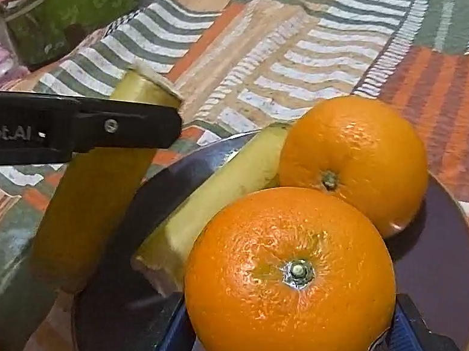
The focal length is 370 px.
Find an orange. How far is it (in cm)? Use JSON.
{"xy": [290, 280], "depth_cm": 9.2}
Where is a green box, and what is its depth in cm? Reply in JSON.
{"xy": [78, 5], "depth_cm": 111.9}
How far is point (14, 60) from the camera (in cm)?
71.0
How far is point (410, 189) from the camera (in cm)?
14.4
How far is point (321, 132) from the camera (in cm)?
15.2
